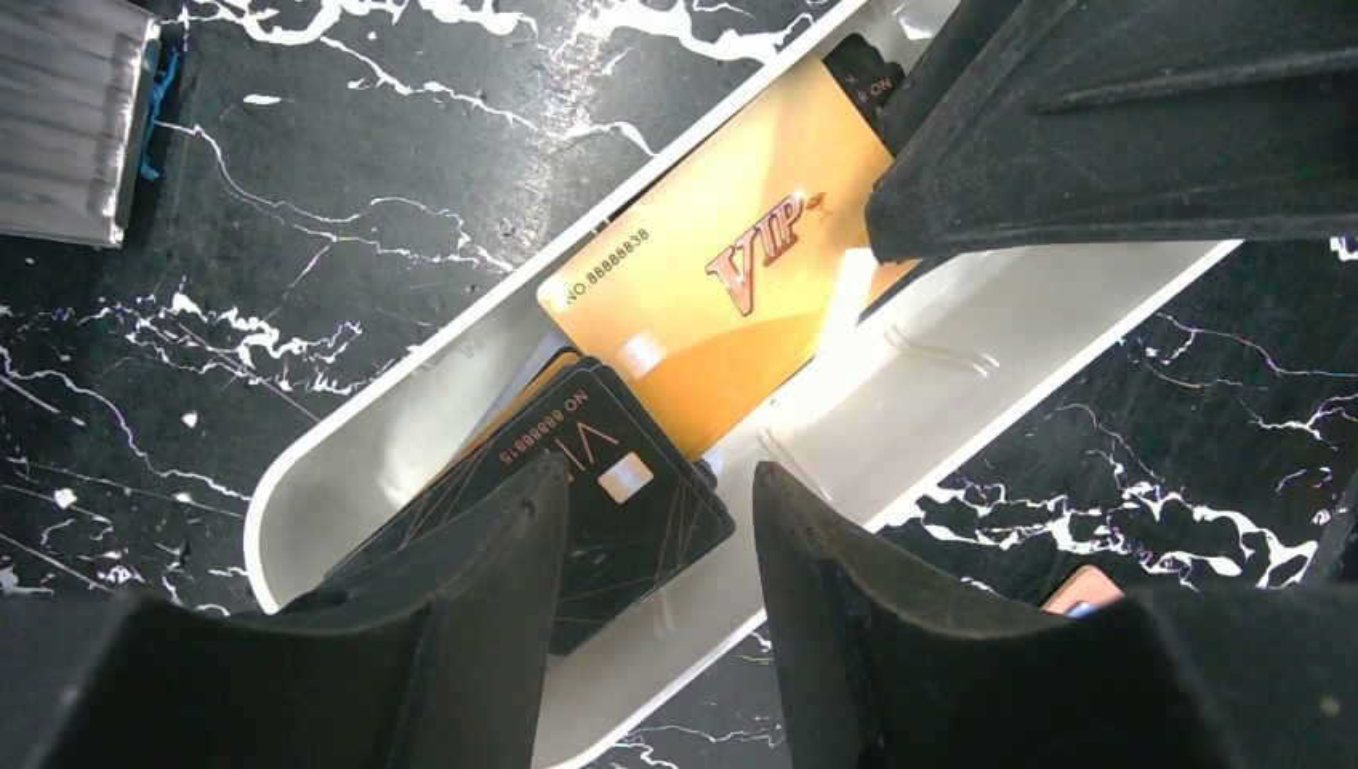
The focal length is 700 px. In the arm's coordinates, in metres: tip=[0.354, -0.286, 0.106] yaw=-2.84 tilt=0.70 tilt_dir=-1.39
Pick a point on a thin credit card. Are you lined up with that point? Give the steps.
Thin credit card: pixel (647, 519)
Going straight down, the gripper lands at: (649, 455)
Error right in the image ≈ 0.000 m
Error up in the image ≈ -0.016 m
Image right, in the arm's axes = (cos(yaw), sin(yaw)) = (cos(-2.84), sin(-2.84)) = (-0.955, -0.297)
Image up, in the arm's axes = (-sin(yaw), cos(yaw)) = (0.297, -0.955)
Move = error right * image right + error up * image up = 0.000 * (-0.955, -0.297) + (-0.016) * (0.297, -0.955) = (-0.005, 0.015) m
Target = tip + move = (0.354, -0.286) + (-0.005, 0.015) = (0.349, -0.271) m
Length of the move = sqrt((-0.005)^2 + 0.015^2) = 0.016 m
Lined up (within 0.02 m)? 0.016 < 0.02, so yes
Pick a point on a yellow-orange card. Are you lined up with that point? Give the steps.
Yellow-orange card: pixel (691, 295)
Going straight down, the gripper lands at: (649, 455)
Error right in the image ≈ 0.011 m
Error up in the image ≈ 0.038 m
Image right, in the arm's axes = (cos(yaw), sin(yaw)) = (cos(-2.84), sin(-2.84)) = (-0.955, -0.297)
Image up, in the arm's axes = (-sin(yaw), cos(yaw)) = (0.297, -0.955)
Move = error right * image right + error up * image up = 0.011 * (-0.955, -0.297) + 0.038 * (0.297, -0.955) = (0.001, -0.040) m
Target = tip + move = (0.354, -0.286) + (0.001, -0.040) = (0.355, -0.326) m
Length of the move = sqrt(0.001^2 + (-0.040)^2) = 0.040 m
Lined up (within 0.02 m)? 0.040 >= 0.02, so no
